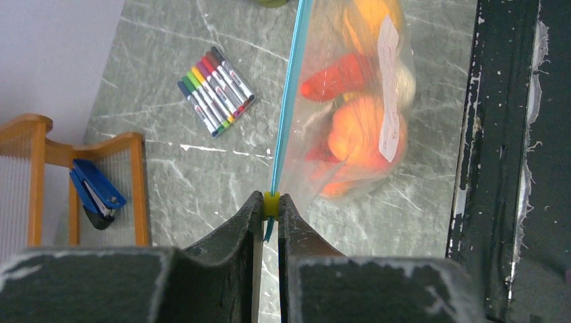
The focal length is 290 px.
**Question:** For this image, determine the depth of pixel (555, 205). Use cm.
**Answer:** 30.2

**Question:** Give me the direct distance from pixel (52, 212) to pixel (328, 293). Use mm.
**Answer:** 721

